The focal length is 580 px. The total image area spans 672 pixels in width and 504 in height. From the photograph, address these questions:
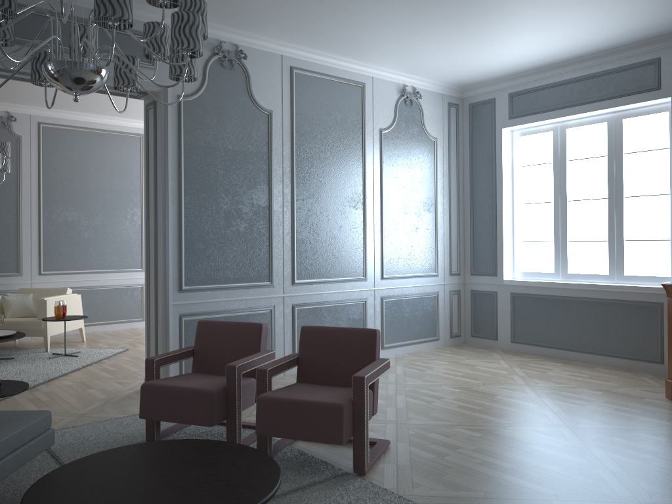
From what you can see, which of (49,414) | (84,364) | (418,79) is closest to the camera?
(49,414)

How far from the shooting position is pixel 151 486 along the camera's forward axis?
2.03 m

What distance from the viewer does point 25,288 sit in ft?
21.6

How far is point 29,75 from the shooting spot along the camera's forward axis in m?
3.72

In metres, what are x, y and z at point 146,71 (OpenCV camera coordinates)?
(-1.34, -1.20, 4.10)

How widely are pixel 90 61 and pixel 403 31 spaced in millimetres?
2965

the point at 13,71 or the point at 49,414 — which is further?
the point at 13,71

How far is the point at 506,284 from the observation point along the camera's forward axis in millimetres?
5901

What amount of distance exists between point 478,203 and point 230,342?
3.63 meters

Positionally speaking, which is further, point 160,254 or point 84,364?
point 84,364

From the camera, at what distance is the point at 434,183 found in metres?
6.03

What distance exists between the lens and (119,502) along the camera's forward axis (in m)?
1.91

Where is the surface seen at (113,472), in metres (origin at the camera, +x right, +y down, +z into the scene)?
(-0.83, 0.86, 2.16)

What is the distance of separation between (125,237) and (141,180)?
0.80 m

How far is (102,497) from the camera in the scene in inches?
76.5

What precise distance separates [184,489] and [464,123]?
5175 millimetres

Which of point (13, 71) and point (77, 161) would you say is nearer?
point (13, 71)

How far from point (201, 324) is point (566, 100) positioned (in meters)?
3.95

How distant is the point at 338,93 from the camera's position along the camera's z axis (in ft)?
17.1

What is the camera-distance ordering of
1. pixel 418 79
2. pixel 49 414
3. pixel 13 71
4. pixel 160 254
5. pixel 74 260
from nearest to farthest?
pixel 49 414 → pixel 13 71 → pixel 160 254 → pixel 418 79 → pixel 74 260

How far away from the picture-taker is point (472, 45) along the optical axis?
489 centimetres

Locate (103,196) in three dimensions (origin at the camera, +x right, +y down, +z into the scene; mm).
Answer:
(-2983, -581, 7460)

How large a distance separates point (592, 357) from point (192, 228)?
12.0 ft
